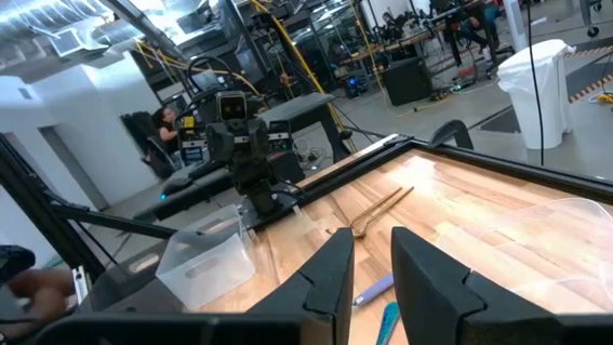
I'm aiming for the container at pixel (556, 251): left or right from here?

right

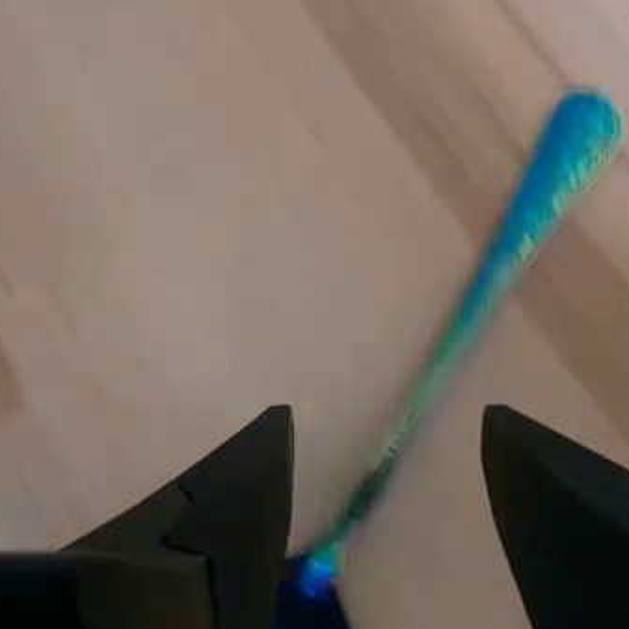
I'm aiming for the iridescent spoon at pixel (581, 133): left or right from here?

right

